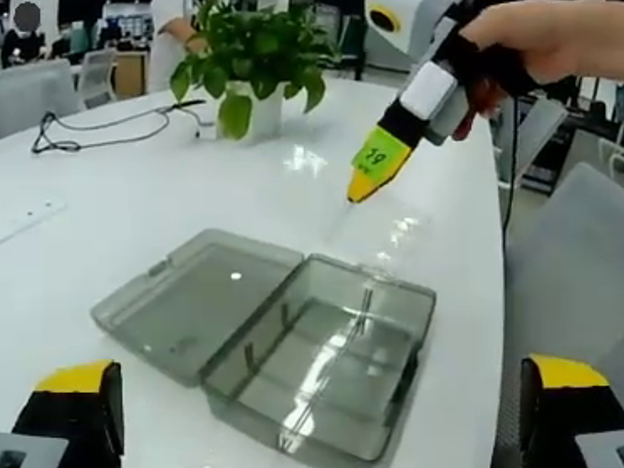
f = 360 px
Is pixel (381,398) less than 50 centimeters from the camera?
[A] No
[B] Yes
[B] Yes
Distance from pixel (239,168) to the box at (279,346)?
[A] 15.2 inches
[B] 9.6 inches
[A] 15.2 inches
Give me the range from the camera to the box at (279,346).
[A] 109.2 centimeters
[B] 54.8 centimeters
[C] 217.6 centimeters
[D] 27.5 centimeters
[D] 27.5 centimeters
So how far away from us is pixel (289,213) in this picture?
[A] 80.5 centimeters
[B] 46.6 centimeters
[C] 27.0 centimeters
[B] 46.6 centimeters
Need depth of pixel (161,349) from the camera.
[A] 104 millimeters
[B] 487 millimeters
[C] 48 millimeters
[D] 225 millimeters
[D] 225 millimeters
